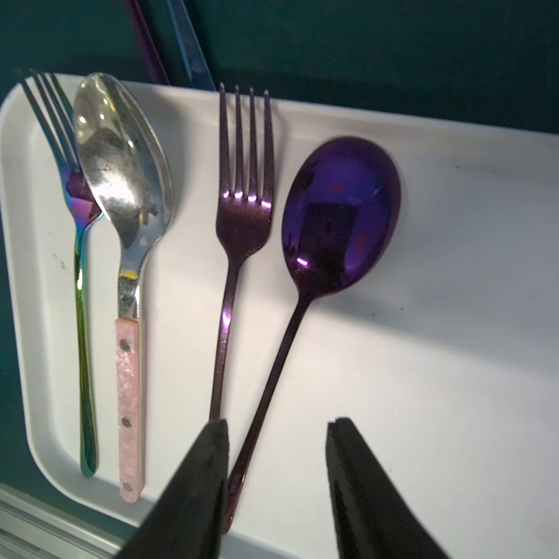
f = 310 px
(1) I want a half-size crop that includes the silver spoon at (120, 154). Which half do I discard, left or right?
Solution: Right
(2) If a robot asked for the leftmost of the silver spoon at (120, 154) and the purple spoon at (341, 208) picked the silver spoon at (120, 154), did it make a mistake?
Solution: No
